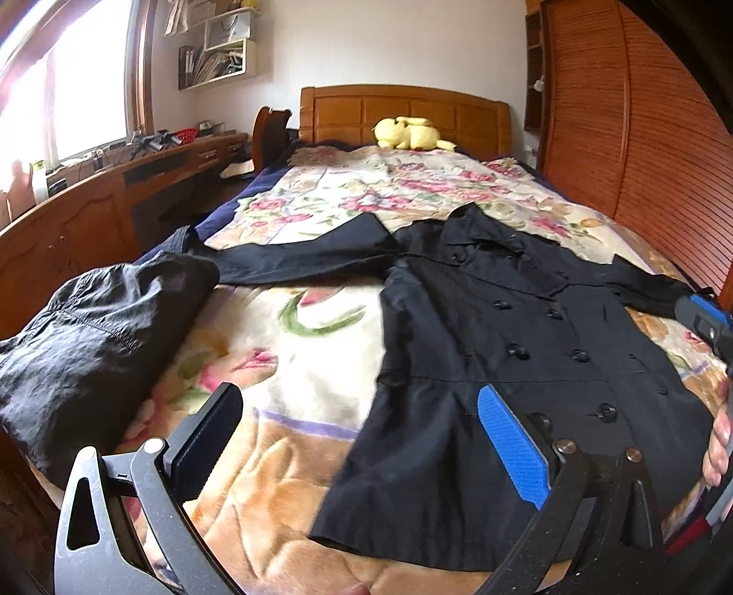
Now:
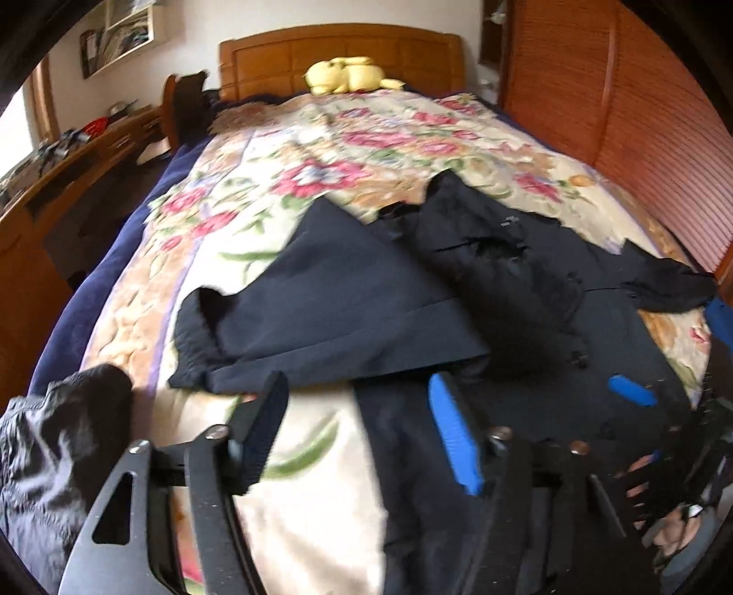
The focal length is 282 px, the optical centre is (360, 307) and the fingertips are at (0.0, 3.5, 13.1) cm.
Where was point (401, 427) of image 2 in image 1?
[406, 306]
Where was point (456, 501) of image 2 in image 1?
[438, 358]
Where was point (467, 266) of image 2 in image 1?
[471, 255]
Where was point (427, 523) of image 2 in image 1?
[415, 373]
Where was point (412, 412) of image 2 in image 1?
[415, 300]
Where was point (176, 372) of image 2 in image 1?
[256, 277]
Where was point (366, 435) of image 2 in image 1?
[383, 316]
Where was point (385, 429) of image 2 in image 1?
[396, 305]
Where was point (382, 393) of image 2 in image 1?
[398, 290]
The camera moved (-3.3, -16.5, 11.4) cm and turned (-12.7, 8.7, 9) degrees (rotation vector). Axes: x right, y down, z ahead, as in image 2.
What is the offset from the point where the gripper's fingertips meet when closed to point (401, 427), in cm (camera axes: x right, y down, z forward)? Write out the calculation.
Same point in image 1: (406, 306)
Lens distortion: small
With the camera's turn undone = (406, 306) rotated by (12.7, -8.7, -9) degrees = (358, 239)
Parallax in y = 239 − 427 = -188 px
Pixels from centre = 239 − 307 = -68 px
Depth = (focal length × move down − pixels from centre × move ahead) ÷ parallax = (282 × (-16.5) − (-68) × 11.4) ÷ (-188) = (-4653 − (-775.2)) ÷ (-188) = -3877.8 ÷ (-188) = 20.6 cm
Right of the camera ≈ 3.2 cm
Down from the camera ≈ 9.4 cm
From the fingertips = (right, down, depth) − fingertips = (3.2, 9.4, 20.6) − (0.0, 3.5, 13.1) = (3.2, 5.9, 7.5) cm
Would closing now pinch that exact spot? no
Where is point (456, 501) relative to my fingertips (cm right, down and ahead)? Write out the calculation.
Same point in image 1: (438, 358)
Lens distortion: too large to triangulate
Depth ≈ 16.4 cm
Right of the camera ≈ 7.2 cm
Down from the camera ≈ 14.4 cm
From the fingertips = (right, down, depth) − fingertips = (7.2, 14.4, 16.4) − (0.0, 3.5, 13.1) = (7.2, 10.9, 3.3) cm
Would closing now pinch that exact spot? no
